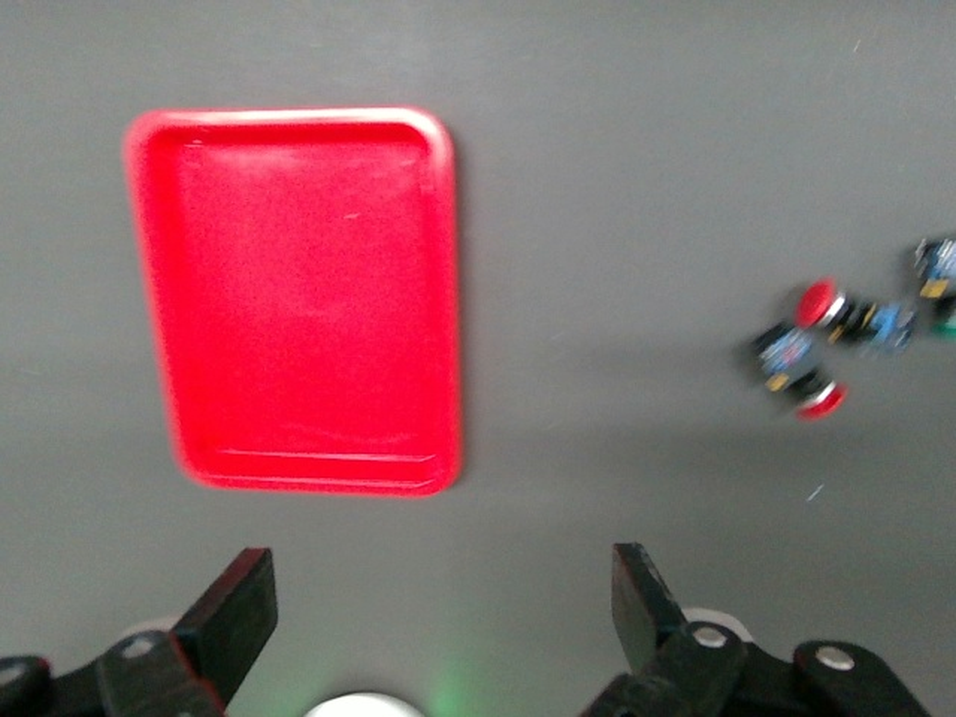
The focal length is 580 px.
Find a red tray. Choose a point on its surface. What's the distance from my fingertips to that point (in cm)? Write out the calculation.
Where the fingertips would meet: pixel (446, 583), depth ≈ 16.4 cm
Red tray: pixel (296, 227), depth ≈ 49.5 cm
Ahead = object depth - fingertip depth = 49.5 - 16.4 = 33.1 cm
Right of the fingertips ≈ -14.9 cm
Down from the fingertips ≈ -18.0 cm
Distance = √(ahead² + right² + down²) = √(33.1² + (-14.9)² + (-18.0)²) = 40.5 cm
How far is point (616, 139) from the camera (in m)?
0.453
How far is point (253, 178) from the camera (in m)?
0.487
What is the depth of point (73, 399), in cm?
56.6
